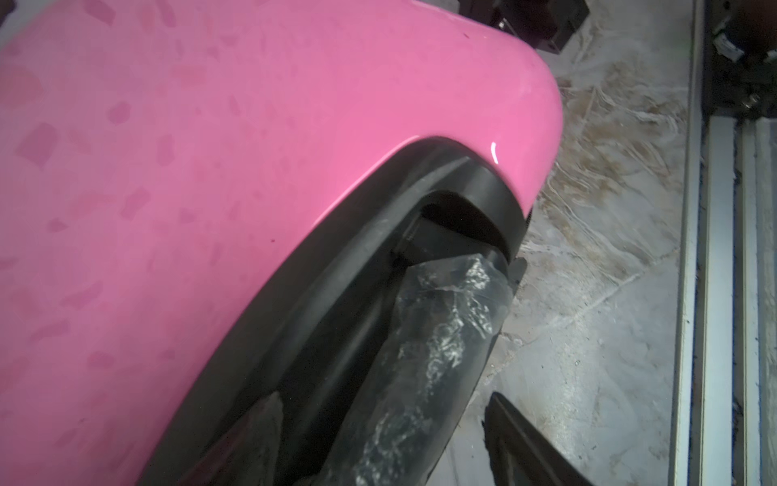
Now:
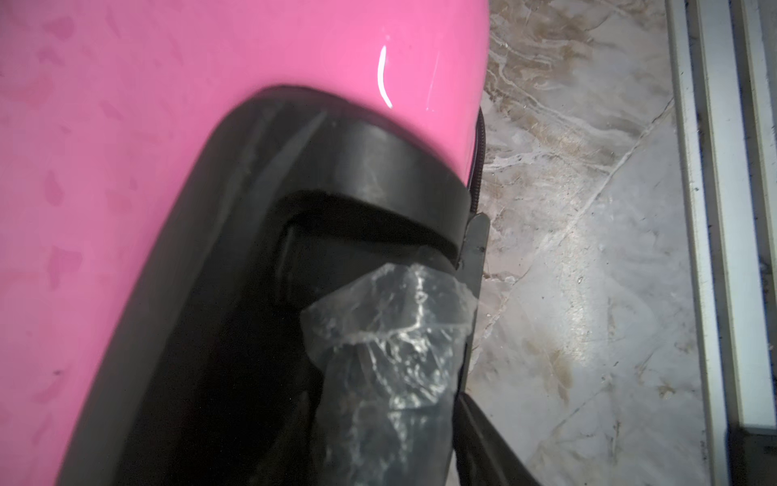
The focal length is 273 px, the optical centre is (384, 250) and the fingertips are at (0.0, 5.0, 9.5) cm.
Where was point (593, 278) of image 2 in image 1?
[589, 365]
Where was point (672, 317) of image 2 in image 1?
[651, 422]
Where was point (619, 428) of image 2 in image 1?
out of view
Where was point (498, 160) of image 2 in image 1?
[531, 244]
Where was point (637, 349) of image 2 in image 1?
[615, 441]
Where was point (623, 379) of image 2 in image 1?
[598, 464]
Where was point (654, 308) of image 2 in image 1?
[636, 410]
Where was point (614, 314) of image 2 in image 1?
[601, 403]
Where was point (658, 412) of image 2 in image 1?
out of view
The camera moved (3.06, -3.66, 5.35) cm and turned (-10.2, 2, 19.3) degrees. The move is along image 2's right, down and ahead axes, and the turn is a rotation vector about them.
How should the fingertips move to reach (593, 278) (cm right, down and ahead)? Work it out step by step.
In image 1: (589, 365)
Lens distortion: small, but non-square pixels can throw off triangulation
Depth: about 23.5 cm
Right of the camera: about 18.1 cm
Down from the camera: about 2.2 cm
Offset = (right, down, depth) - fingertips = (18.1, 2.2, 23.5) - (0.0, 5.0, 9.5) = (18.1, -2.8, 14.0) cm
Is that point where the fingertips would close? no
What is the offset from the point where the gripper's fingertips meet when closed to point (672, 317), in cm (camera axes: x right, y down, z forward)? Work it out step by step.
In image 1: (651, 422)
Lens distortion: small, but non-square pixels can throw off triangulation
Depth: about 22.1 cm
Right of the camera: about 23.5 cm
Down from the camera: about 5.0 cm
Offset = (right, down, depth) - fingertips = (23.5, 5.0, 22.1) - (0.0, 5.0, 9.5) = (23.5, 0.0, 12.6) cm
Is that point where the fingertips would close? no
